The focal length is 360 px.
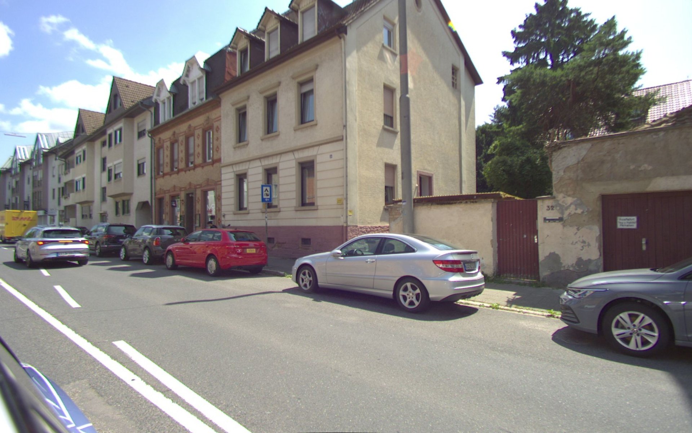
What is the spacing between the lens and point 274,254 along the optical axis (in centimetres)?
1550

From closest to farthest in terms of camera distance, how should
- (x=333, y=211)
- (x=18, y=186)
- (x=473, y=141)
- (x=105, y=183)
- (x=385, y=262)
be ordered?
(x=385, y=262)
(x=333, y=211)
(x=473, y=141)
(x=105, y=183)
(x=18, y=186)

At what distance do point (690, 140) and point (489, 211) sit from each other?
13.0 ft

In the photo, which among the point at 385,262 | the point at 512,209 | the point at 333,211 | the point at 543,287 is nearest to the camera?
the point at 385,262

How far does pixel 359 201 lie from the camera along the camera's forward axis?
13427 mm

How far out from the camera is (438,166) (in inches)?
720

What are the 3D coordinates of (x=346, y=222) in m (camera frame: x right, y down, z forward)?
(0.23, 0.26, 12.81)

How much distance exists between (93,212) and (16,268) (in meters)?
26.1

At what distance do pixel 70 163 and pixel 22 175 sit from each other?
19.5 metres

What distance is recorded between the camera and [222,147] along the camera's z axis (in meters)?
18.8

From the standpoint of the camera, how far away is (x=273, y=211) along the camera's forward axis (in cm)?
1565

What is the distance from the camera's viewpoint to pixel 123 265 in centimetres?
1460

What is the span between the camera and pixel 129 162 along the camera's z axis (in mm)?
27949

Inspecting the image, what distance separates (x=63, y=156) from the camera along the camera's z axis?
4219 centimetres

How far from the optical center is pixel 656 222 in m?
7.28

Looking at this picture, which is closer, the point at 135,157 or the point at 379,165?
the point at 379,165

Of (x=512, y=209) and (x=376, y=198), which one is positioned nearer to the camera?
(x=512, y=209)

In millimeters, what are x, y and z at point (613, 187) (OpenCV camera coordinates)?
(5781, -582, 7628)

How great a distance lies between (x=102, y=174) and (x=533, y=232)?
37596 mm

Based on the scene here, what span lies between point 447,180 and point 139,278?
1469cm

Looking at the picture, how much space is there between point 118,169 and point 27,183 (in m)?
39.5

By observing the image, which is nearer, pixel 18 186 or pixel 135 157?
pixel 135 157

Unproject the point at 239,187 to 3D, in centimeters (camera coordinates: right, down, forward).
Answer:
(-507, -133, 1798)
